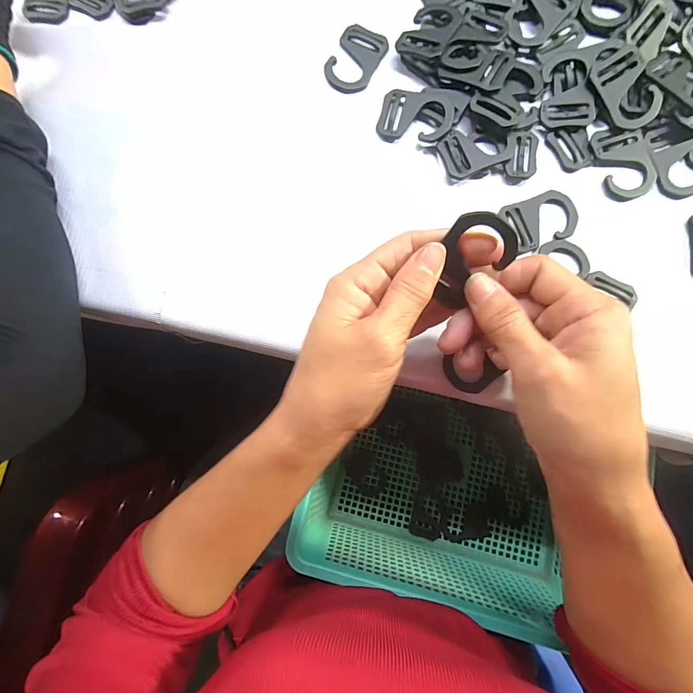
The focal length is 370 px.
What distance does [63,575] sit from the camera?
32.3 cm

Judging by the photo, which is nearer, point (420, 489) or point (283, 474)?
point (283, 474)

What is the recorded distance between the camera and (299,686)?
0.171 meters

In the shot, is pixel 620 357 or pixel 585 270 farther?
pixel 585 270

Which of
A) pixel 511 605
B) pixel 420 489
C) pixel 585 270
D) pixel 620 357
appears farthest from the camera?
pixel 420 489

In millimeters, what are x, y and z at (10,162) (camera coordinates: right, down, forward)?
(-202, -111, 219)

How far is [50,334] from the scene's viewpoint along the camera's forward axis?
8.68 inches

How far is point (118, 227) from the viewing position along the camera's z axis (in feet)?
0.859

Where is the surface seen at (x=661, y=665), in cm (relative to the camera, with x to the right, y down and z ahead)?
(15.8, 16.0, 18.3)

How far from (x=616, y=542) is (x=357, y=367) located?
142 mm

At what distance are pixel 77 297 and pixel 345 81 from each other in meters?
0.242

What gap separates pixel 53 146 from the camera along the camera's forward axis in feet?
0.864

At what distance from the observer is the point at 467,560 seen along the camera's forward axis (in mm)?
393

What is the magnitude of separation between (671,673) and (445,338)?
7.95 inches

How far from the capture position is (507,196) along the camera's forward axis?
24.8cm

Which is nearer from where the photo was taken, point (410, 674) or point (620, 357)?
point (620, 357)

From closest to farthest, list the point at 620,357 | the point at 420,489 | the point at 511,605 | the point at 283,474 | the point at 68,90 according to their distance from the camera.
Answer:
the point at 620,357 → the point at 283,474 → the point at 68,90 → the point at 511,605 → the point at 420,489

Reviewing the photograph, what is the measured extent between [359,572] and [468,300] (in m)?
0.270

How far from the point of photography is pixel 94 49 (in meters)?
0.280

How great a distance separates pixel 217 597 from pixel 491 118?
35.9cm

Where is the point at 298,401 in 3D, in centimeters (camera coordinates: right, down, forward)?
(-2.3, 2.6, 17.1)

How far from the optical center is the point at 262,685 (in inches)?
6.69

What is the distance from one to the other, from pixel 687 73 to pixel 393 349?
11.40 inches
